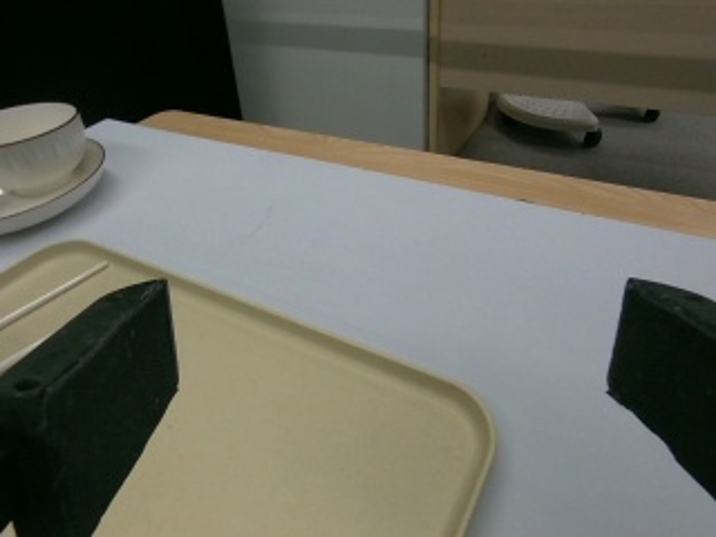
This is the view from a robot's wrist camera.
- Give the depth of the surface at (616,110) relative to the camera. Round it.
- 196 cm
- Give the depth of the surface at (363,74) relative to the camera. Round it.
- 150 cm
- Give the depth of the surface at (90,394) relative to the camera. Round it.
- 6 cm
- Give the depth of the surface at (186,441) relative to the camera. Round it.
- 25 cm
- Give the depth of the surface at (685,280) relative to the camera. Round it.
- 32 cm
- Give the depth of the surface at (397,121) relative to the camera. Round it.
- 156 cm
